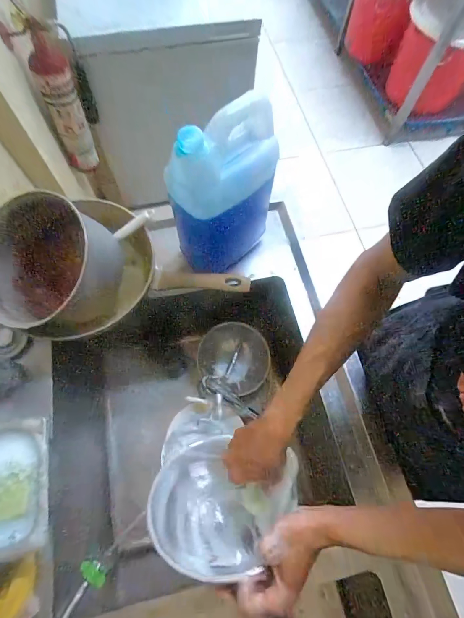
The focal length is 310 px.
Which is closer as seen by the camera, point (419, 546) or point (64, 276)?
point (419, 546)

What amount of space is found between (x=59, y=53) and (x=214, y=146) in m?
0.967

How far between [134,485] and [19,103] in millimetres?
1229

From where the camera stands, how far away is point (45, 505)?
436 millimetres

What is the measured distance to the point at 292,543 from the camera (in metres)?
0.337

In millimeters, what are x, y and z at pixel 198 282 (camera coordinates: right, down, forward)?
(-61, -48, 571)

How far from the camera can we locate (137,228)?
2.023ft

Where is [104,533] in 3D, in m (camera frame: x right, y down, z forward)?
(-0.291, 0.514, 0.723)

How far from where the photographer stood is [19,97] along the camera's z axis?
99.4 centimetres

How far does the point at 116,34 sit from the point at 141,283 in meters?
1.030

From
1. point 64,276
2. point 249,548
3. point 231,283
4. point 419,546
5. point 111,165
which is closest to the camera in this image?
point 419,546

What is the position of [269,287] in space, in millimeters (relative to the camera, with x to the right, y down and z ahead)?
(83, -48, 684)

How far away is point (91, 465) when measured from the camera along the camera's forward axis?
0.778 metres

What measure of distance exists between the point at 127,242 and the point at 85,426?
0.486 m

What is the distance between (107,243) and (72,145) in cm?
88.0

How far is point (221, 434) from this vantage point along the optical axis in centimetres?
82.1

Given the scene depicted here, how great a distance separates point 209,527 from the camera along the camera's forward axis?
44.7cm

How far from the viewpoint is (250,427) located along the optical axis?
16.90 inches

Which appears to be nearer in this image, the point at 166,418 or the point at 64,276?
the point at 64,276

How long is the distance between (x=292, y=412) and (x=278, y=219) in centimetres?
50.2

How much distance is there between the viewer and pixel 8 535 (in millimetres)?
444

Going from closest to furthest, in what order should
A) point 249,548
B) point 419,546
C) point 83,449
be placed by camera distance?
point 419,546
point 249,548
point 83,449

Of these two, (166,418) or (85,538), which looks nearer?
(85,538)
